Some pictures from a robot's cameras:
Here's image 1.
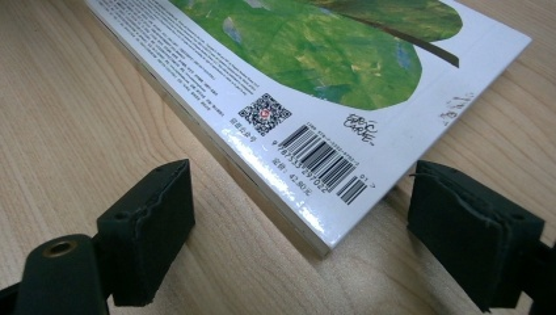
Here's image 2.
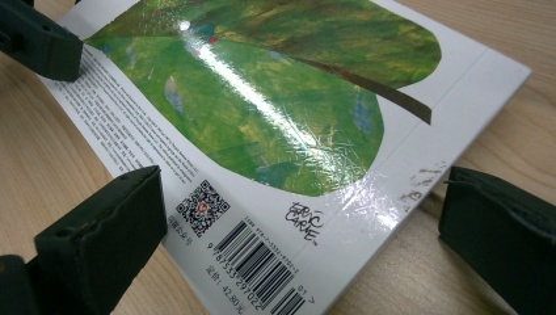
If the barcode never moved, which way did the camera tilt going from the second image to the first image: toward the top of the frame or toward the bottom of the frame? toward the bottom of the frame
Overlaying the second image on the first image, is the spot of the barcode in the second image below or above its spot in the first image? below
